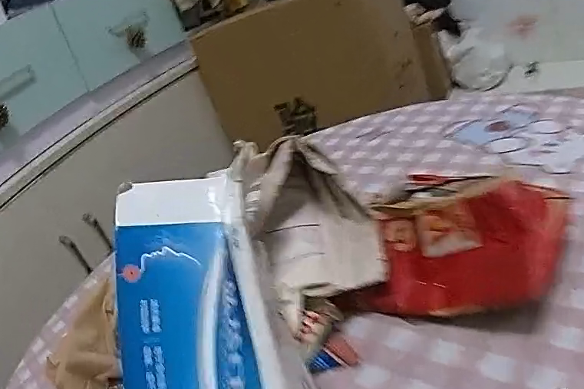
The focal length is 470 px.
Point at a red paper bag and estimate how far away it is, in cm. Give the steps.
Pixel: (469, 244)
Edge pixels: (460, 314), (463, 178)
Size in the image = √((463 − 460)² + (314 − 178)²) = 136 px
Real size ≈ 6.2 cm
Distance = focal length × real size / size in the image = 470 × 6.2 / 136 = 21.4 cm
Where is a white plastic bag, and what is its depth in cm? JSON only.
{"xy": [478, 60], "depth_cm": 131.5}
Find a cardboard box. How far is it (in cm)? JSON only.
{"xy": [311, 60], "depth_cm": 97.0}
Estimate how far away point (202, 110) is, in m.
1.11
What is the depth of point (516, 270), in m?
0.19
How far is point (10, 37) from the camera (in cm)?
69.8
